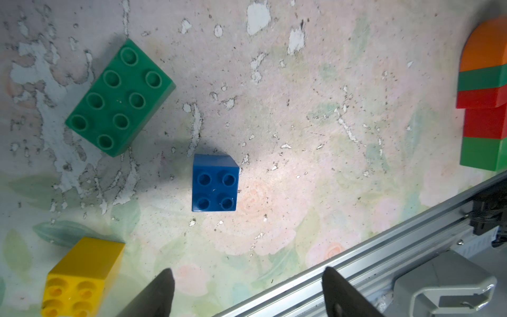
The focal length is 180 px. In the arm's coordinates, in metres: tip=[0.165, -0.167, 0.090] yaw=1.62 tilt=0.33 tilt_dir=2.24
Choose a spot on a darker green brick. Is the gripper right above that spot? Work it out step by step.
Darker green brick: pixel (132, 87)
Going straight down, the gripper lands at: (226, 203)
Gap right in the image ~ -0.058 m
Gap up in the image ~ 0.091 m
Image right, in the arm's axes = (cos(yaw), sin(yaw)) = (cos(1.62), sin(1.62)) = (-0.049, 0.999)
Image up, in the arm's axes = (-sin(yaw), cos(yaw)) = (-0.999, -0.049)
Move = gap right * image right + gap up * image up = -0.058 * (-0.049, 0.999) + 0.091 * (-0.999, -0.049) = (-0.088, -0.062) m
New position = tip + move = (0.165, -0.167) + (-0.088, -0.062) = (0.077, -0.229) m
Distance to move = sqrt((-0.088)**2 + (-0.062)**2) = 0.108 m
Lined up (within 0.02 m)? 0.108 >= 0.02, so no
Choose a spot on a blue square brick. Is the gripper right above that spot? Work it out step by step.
Blue square brick: pixel (215, 176)
Going straight down, the gripper lands at: (226, 203)
Gap right in the image ~ -0.011 m
Gap up in the image ~ 0.038 m
Image right, in the arm's axes = (cos(yaw), sin(yaw)) = (cos(1.62), sin(1.62)) = (-0.049, 0.999)
Image up, in the arm's axes = (-sin(yaw), cos(yaw)) = (-0.999, -0.049)
Move = gap right * image right + gap up * image up = -0.011 * (-0.049, 0.999) + 0.038 * (-0.999, -0.049) = (-0.037, -0.013) m
New position = tip + move = (0.165, -0.167) + (-0.037, -0.013) = (0.128, -0.180) m
Distance to move = sqrt((-0.037)**2 + (-0.013)**2) = 0.039 m
Lined up (within 0.02 m)? 0.039 >= 0.02, so no
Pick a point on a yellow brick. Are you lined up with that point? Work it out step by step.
Yellow brick: pixel (81, 278)
Going straight down, the gripper lands at: (226, 203)
Gap right in the image ~ -0.101 m
Gap up in the image ~ -0.020 m
Image right, in the arm's axes = (cos(yaw), sin(yaw)) = (cos(1.62), sin(1.62)) = (-0.049, 0.999)
Image up, in the arm's axes = (-sin(yaw), cos(yaw)) = (-0.999, -0.049)
Move = gap right * image right + gap up * image up = -0.101 * (-0.049, 0.999) + (-0.020) * (-0.999, -0.049) = (0.025, -0.100) m
New position = tip + move = (0.165, -0.167) + (0.025, -0.100) = (0.190, -0.267) m
Distance to move = sqrt(0.025**2 + (-0.100)**2) = 0.103 m
Lined up (within 0.02 m)? 0.103 >= 0.02, so no
